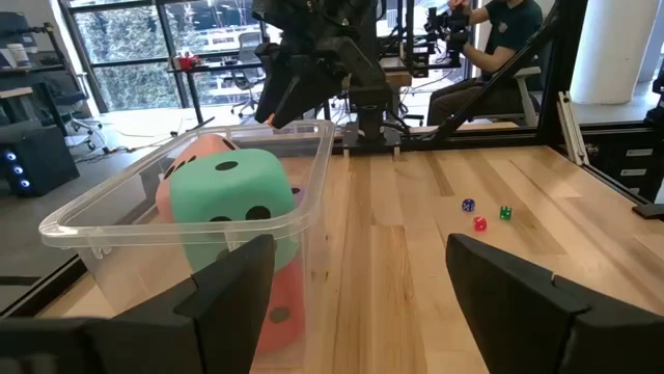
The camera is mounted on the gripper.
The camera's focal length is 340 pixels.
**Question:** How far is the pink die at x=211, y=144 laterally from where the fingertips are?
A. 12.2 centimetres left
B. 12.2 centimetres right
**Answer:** A.

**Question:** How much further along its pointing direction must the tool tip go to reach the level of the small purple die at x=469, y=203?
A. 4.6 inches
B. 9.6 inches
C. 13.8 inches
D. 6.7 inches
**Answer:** C.

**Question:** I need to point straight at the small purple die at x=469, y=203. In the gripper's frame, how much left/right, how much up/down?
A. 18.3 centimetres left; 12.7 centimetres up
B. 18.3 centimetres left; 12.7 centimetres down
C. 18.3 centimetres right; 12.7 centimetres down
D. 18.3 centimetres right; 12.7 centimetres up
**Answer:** C.

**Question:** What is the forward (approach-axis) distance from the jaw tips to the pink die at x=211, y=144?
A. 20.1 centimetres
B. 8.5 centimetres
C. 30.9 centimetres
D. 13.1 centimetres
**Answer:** A.

